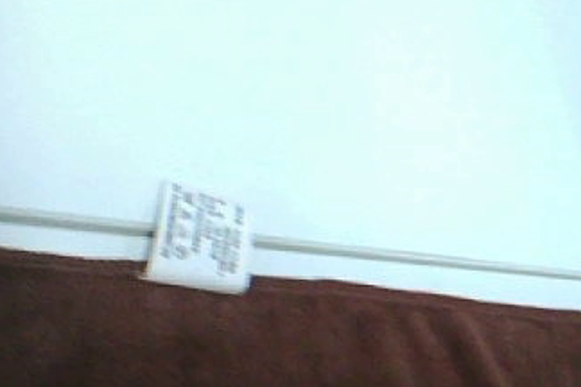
The camera is separated from the white tag at (203, 240) by 9.5 inches.
The true width of the white tag at (203, 240) is 1.0 inches.
